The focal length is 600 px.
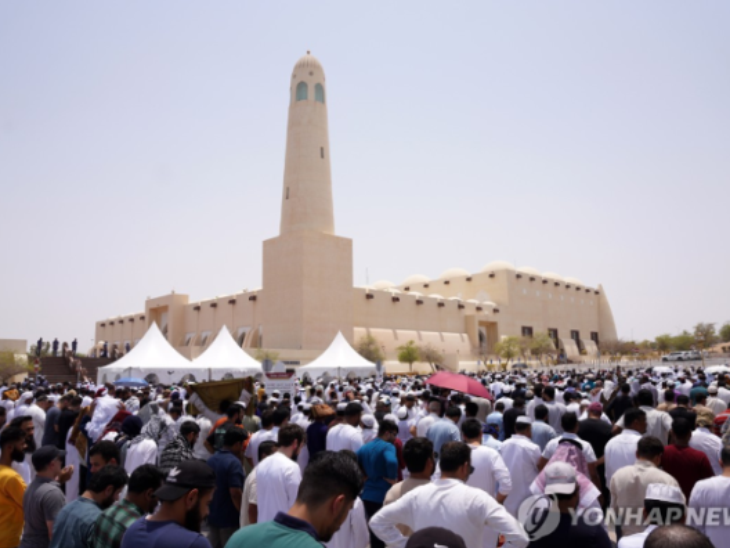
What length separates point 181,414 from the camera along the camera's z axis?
8.48 meters

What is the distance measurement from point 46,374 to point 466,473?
32190 millimetres

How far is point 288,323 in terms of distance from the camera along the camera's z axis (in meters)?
47.1

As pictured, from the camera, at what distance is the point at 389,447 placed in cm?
532

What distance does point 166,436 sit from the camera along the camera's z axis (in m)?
6.38

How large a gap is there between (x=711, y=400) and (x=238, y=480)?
7.53 meters

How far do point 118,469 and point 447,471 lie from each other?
6.44 feet

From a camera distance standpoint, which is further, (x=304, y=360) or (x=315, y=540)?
(x=304, y=360)

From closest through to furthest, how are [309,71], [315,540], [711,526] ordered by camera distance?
[315,540] < [711,526] < [309,71]

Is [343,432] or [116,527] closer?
[116,527]

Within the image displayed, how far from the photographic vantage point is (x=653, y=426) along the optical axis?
22.9ft

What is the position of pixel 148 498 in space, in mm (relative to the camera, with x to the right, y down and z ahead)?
(-1218, 1265, 3380)

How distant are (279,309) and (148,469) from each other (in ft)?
148

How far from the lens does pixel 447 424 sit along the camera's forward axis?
6.40 metres

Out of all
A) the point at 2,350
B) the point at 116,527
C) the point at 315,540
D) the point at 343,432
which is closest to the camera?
the point at 315,540

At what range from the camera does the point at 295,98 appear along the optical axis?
48.9 m

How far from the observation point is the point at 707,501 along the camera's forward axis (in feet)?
13.1

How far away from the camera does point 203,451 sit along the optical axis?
23.9 ft

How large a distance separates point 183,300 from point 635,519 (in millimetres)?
59564

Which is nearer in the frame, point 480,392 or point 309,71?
point 480,392

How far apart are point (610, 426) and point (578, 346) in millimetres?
71008

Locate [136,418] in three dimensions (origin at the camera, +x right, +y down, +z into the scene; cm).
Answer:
(-235, 149, 617)

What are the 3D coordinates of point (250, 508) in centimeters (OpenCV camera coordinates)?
(-89, 183, 471)
